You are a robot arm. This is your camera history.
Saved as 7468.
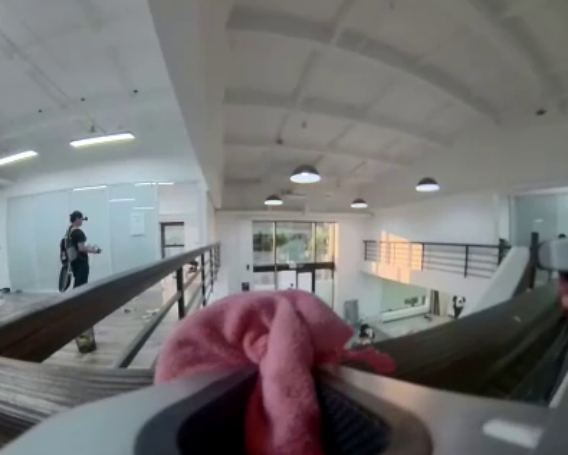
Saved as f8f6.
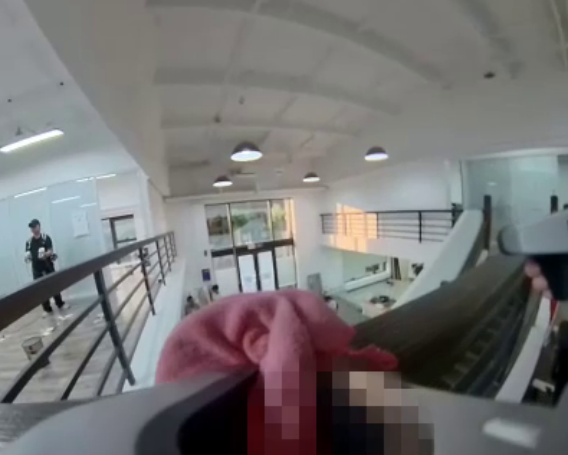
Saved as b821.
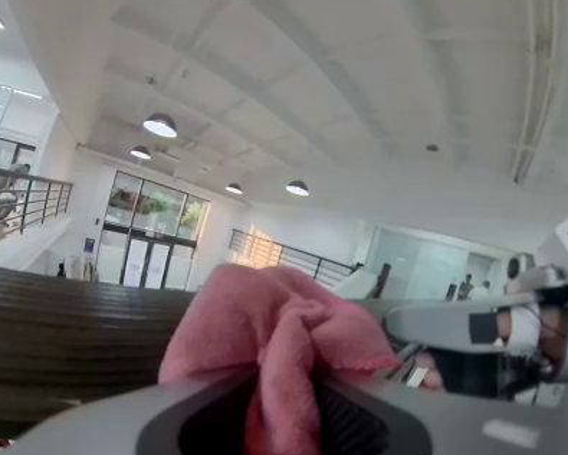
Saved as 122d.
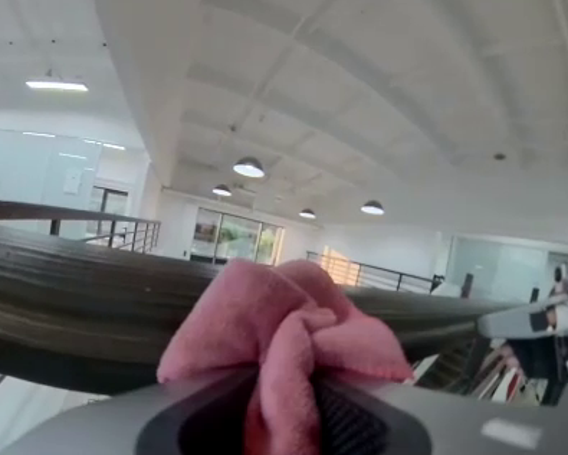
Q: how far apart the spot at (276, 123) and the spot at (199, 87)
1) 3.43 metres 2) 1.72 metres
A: 2
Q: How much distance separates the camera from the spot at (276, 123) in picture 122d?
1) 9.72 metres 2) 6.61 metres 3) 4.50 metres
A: 3
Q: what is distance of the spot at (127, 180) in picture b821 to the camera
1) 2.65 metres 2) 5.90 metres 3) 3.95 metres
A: 2
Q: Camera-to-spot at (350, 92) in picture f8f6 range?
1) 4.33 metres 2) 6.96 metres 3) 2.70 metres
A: 1
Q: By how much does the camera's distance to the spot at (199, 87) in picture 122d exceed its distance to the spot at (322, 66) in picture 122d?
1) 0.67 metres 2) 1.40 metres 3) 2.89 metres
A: 1
